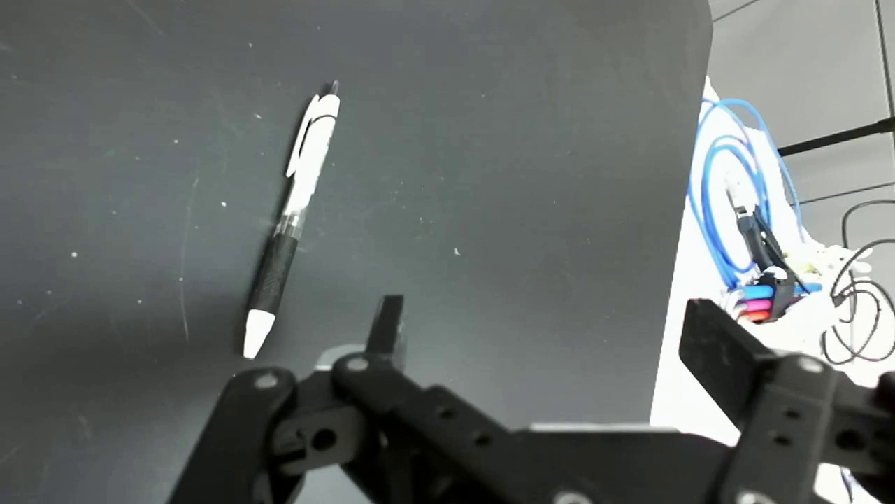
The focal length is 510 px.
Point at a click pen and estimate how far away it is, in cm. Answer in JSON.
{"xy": [290, 223], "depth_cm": 23.5}
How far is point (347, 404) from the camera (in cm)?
11.0
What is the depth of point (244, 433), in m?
0.092
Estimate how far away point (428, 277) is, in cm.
28.2
